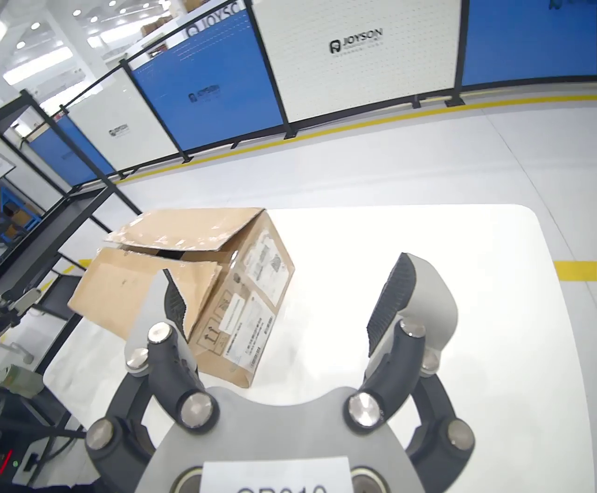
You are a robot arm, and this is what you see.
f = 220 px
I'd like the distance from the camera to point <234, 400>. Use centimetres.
Close to 6.0 centimetres.
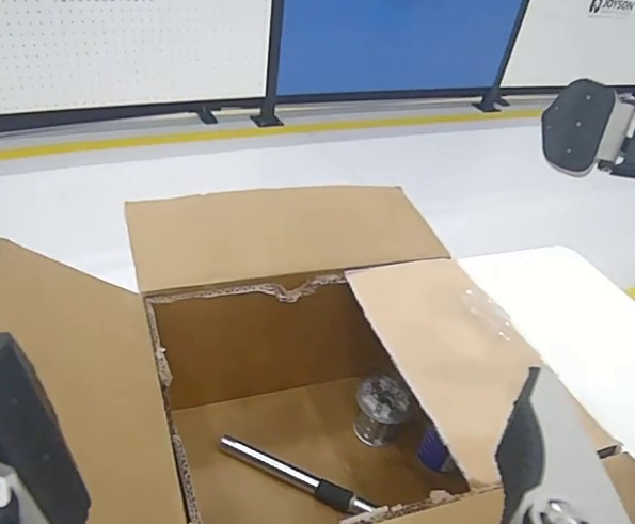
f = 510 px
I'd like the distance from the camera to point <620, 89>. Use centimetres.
Close to 368.7 centimetres.
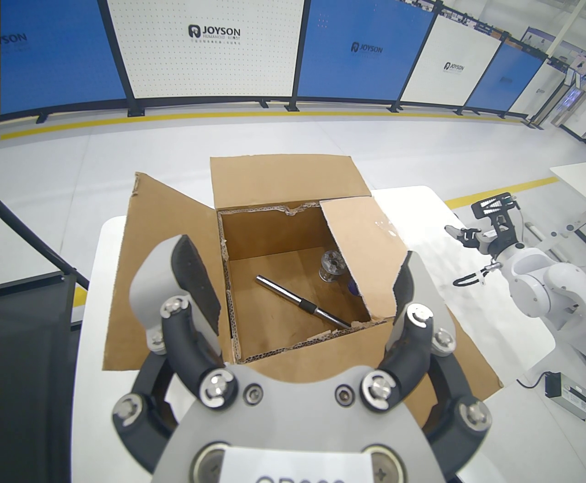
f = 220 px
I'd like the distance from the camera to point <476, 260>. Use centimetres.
Close to 60.5 centimetres.
